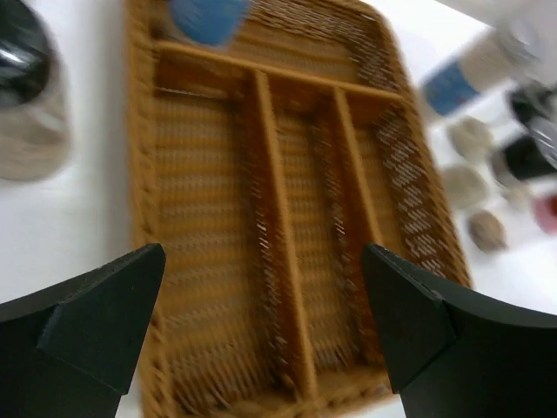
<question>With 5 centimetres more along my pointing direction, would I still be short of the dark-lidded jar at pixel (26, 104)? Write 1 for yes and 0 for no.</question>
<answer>1</answer>
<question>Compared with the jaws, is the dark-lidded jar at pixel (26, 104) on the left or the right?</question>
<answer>Left</answer>
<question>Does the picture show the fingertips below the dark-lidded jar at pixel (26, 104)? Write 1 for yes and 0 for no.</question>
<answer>1</answer>
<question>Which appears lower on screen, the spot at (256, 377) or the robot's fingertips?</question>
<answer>The spot at (256, 377)</answer>
